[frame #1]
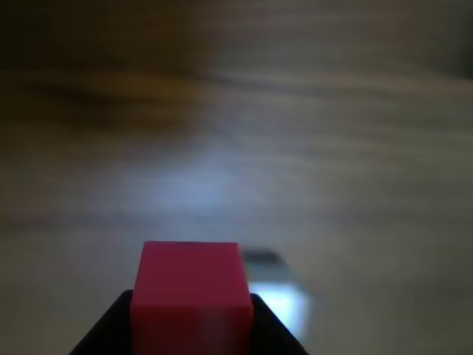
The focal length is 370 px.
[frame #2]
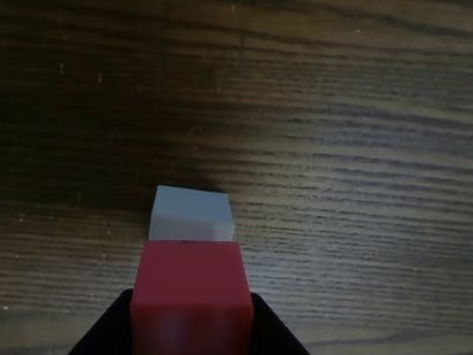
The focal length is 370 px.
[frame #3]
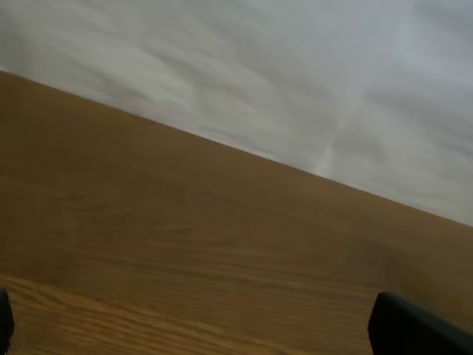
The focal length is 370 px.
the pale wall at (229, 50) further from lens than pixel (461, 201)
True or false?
False

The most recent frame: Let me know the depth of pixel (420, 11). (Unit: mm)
586 mm

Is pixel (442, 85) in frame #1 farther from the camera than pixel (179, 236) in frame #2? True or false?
True

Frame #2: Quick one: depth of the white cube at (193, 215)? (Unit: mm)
118 mm

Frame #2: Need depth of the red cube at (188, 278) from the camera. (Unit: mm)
88 mm

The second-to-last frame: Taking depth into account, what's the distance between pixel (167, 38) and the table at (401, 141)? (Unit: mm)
90 mm

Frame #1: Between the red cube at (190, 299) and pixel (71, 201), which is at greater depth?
Pixel (71, 201)

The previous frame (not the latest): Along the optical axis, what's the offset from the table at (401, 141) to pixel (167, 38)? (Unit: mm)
-22 mm

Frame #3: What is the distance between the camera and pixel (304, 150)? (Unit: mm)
691 mm

